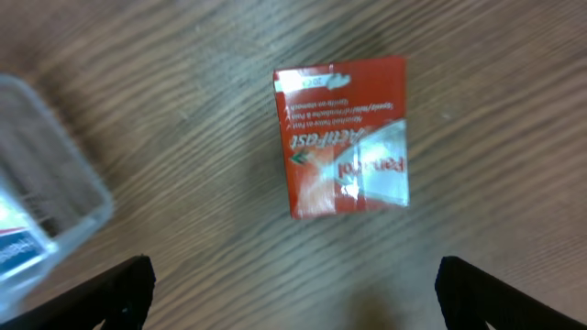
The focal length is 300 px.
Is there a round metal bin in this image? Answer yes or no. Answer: no
Where in the image can you see any container? If it isn't there, say n/a. Answer: (55, 198)
